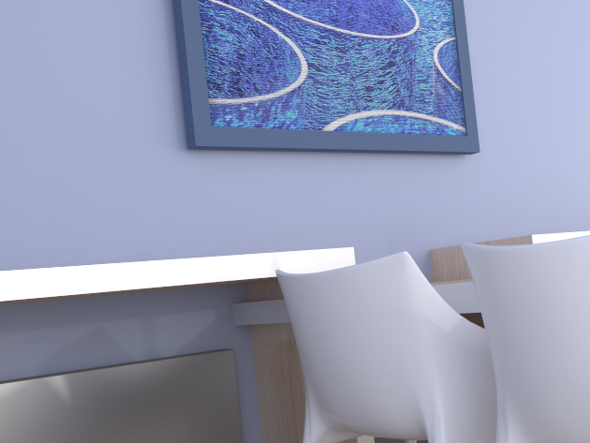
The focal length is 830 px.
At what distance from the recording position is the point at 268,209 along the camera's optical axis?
268 centimetres

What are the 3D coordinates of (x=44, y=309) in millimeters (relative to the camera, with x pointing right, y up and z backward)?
(-670, -235, -2199)

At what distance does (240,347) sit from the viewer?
2545mm

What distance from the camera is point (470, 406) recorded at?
1.63 meters

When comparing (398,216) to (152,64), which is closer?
(152,64)

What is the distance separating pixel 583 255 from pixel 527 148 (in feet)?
7.77

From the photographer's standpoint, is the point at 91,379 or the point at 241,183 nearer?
the point at 91,379

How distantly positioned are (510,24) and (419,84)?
727 millimetres

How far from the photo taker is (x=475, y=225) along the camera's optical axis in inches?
128

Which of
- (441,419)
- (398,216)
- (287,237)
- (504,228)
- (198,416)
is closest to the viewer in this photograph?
(441,419)

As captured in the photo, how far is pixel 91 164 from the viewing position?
2.34 metres

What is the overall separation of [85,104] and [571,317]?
156 cm

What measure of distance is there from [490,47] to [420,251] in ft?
3.14

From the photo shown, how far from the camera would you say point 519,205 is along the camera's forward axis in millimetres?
3428

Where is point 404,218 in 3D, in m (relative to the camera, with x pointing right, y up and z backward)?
(0.40, 0.01, -3.03)

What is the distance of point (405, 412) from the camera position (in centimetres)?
165

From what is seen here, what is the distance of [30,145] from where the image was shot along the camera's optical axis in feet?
7.35

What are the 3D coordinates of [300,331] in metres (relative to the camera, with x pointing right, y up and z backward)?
(0.01, -0.24, -1.84)

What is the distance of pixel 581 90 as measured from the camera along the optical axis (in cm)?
378

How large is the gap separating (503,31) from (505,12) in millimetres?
86

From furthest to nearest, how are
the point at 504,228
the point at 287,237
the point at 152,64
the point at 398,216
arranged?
1. the point at 504,228
2. the point at 398,216
3. the point at 287,237
4. the point at 152,64

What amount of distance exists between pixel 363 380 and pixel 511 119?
6.78ft
